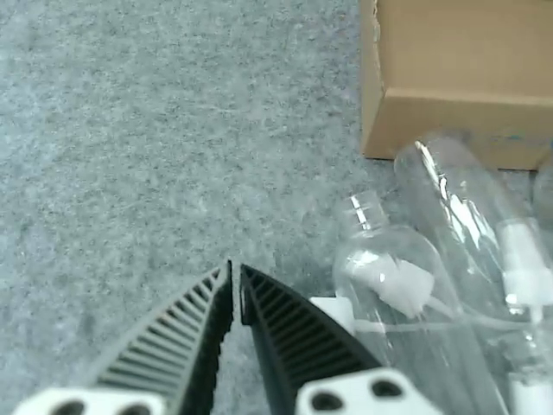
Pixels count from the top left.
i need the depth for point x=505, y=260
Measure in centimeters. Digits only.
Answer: 18.7
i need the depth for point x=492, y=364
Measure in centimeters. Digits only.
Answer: 16.9
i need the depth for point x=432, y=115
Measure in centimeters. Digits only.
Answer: 18.4
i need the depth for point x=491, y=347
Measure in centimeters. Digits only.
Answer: 17.2
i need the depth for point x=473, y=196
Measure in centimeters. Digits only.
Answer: 18.8
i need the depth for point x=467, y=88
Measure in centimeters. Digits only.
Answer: 24.1
